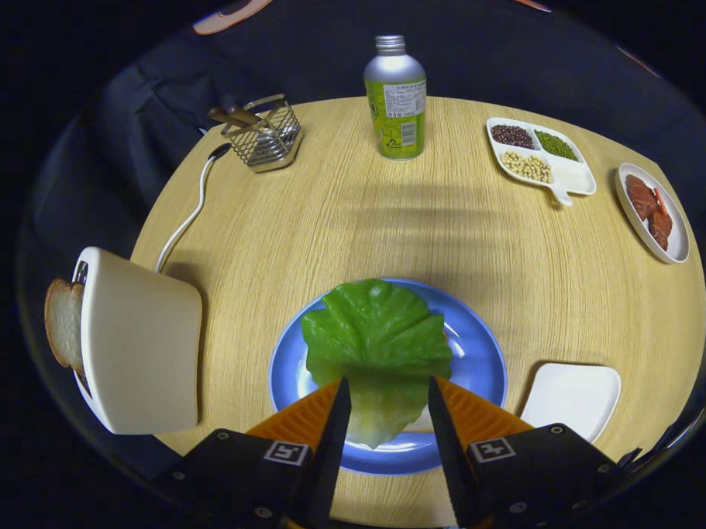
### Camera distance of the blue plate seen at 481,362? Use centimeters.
17.5 cm.

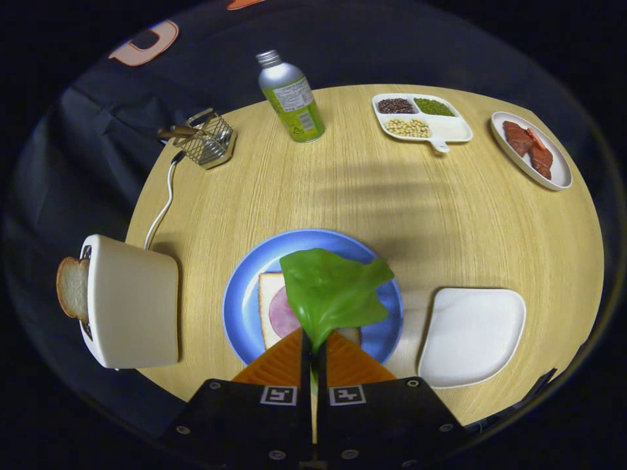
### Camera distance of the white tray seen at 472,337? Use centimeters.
16.4 cm.

